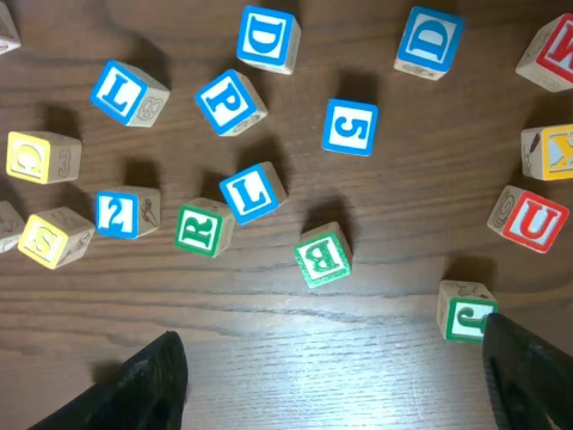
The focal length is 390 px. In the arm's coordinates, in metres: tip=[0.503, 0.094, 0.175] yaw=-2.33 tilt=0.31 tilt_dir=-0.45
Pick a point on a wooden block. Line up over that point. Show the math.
Wooden block: pixel (467, 303)
Going straight down, the gripper lands at: (348, 229)
Gap right in the image: about 0.077 m
Gap up in the image: about -0.041 m
Image right, in the arm's axes = (cos(yaw), sin(yaw)) = (cos(-2.33), sin(-2.33)) = (-0.688, -0.725)
Image up, in the arm's axes = (-sin(yaw), cos(yaw)) = (0.725, -0.688)
Move = gap right * image right + gap up * image up = 0.077 * (-0.688, -0.725) + (-0.041) * (0.725, -0.688) = (-0.083, -0.028) m
Goal = tip + move = (0.503, 0.094) + (-0.083, -0.028) = (0.420, 0.066) m
Length of the move = sqrt((-0.083)^2 + (-0.028)^2) = 0.088 m
Lined up before moving (within 0.02 m)? 0.088 >= 0.02, so no
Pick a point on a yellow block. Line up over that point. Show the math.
Yellow block: pixel (571, 141)
Going straight down, the gripper lands at: (348, 229)
Gap right in the image: about 0.128 m
Gap up in the image: about 0.060 m
Image right, in the arm's axes = (cos(yaw), sin(yaw)) = (cos(-2.33), sin(-2.33)) = (-0.688, -0.725)
Image up, in the arm's axes = (-sin(yaw), cos(yaw)) = (0.725, -0.688)
Move = gap right * image right + gap up * image up = 0.128 * (-0.688, -0.725) + 0.060 * (0.725, -0.688) = (-0.045, -0.134) m
Goal = tip + move = (0.503, 0.094) + (-0.045, -0.134) = (0.458, -0.040) m
Length of the move = sqrt((-0.045)^2 + (-0.134)^2) = 0.141 m
Lined up before moving (within 0.02 m)? 0.141 >= 0.02, so no
